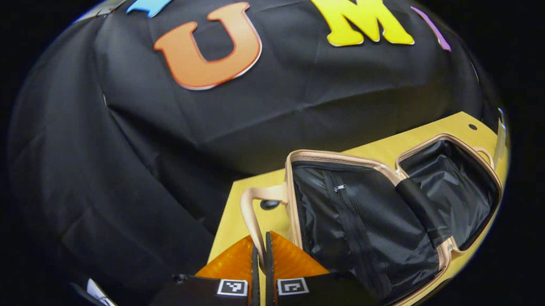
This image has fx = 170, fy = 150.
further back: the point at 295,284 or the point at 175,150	The point at 175,150
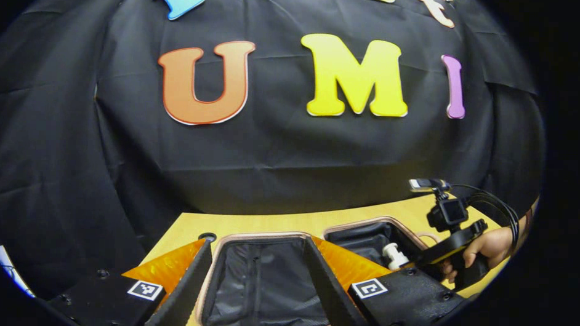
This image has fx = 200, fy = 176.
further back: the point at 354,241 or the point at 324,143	The point at 324,143
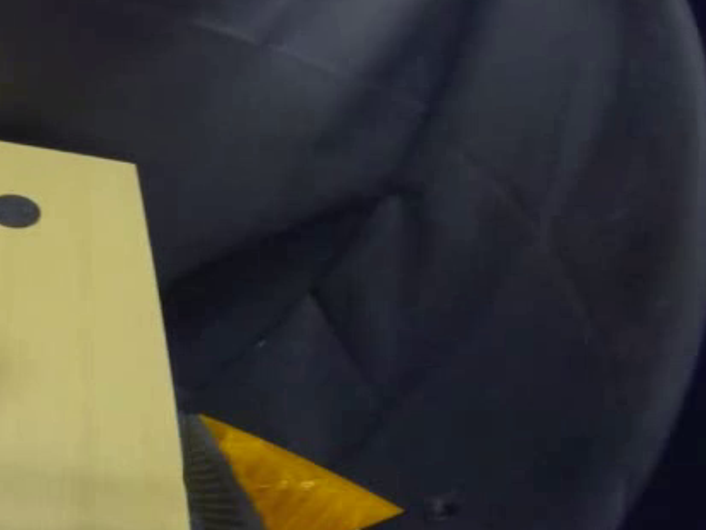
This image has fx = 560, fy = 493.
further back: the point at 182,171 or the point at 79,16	The point at 182,171
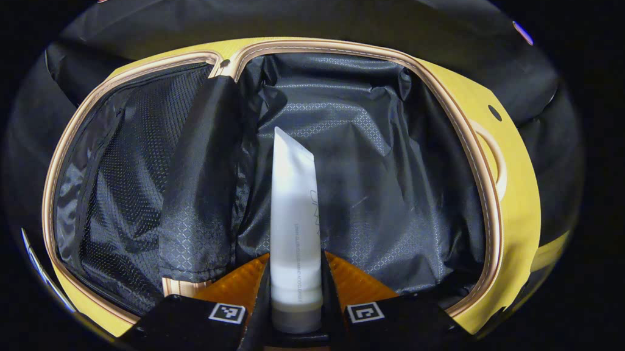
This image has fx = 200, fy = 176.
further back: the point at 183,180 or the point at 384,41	The point at 384,41
